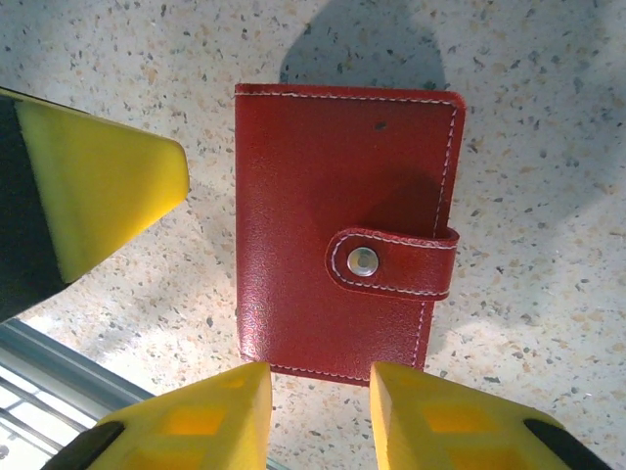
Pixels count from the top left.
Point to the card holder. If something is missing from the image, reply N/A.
(342, 196)
